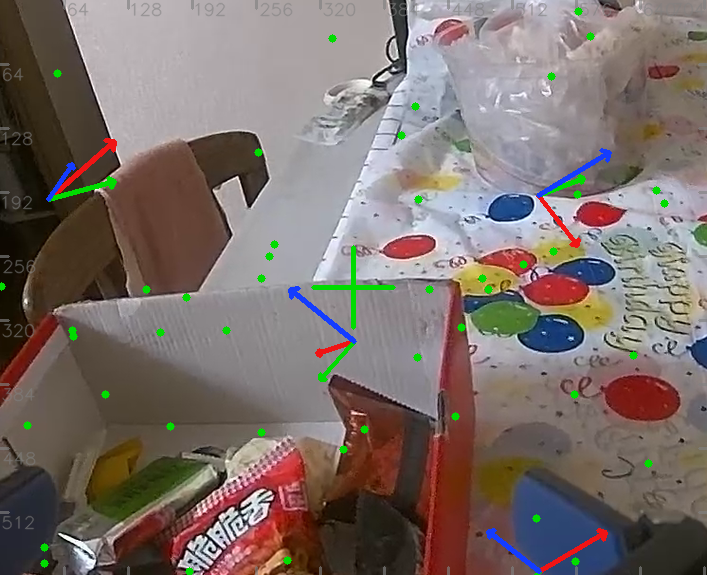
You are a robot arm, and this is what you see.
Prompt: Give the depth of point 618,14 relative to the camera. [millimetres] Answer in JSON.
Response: {"value_mm": 606}

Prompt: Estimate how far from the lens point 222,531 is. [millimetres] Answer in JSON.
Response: {"value_mm": 344}

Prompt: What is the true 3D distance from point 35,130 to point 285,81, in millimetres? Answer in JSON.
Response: {"value_mm": 1872}

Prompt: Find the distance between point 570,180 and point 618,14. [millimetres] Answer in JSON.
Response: {"value_mm": 170}

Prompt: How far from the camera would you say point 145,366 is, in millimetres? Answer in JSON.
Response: {"value_mm": 471}

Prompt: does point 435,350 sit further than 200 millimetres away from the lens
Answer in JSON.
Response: {"value": true}

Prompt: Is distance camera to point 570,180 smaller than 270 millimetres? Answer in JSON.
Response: {"value": false}

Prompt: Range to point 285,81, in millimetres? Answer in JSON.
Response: {"value_mm": 1187}

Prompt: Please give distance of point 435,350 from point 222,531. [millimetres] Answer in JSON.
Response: {"value_mm": 165}

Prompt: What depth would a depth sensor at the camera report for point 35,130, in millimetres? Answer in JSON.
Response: {"value_mm": 2622}

